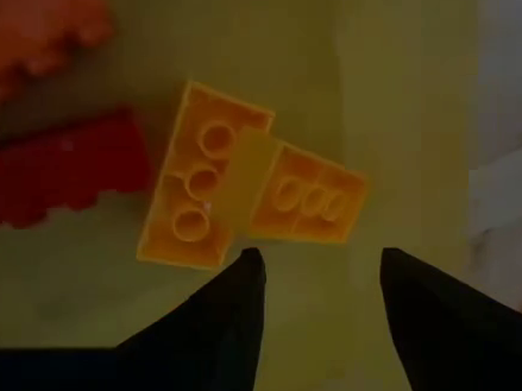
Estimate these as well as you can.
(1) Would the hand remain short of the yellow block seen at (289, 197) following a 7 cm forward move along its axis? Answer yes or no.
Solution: No
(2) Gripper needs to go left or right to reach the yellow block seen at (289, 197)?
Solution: Looks like left.
